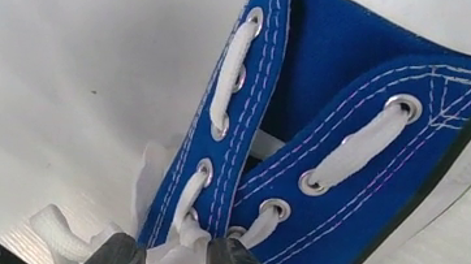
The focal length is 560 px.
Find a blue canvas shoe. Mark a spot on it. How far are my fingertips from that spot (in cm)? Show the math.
Where the fingertips would meet: at (173, 242), depth: about 14.9 cm
Blue canvas shoe: at (388, 64), depth: about 14.9 cm
Ahead = object depth - fingertip depth = 14.9 - 14.9 = 0.0 cm
Right of the fingertips: about 5.7 cm
Down from the fingertips: about -4.7 cm
Distance = sqrt(ahead^2 + right^2 + down^2) = sqrt(0.0^2 + 5.7^2 + (-4.7)^2) = 7.4 cm
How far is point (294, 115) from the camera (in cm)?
17.3
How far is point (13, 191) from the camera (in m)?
0.386
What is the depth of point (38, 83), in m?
0.328
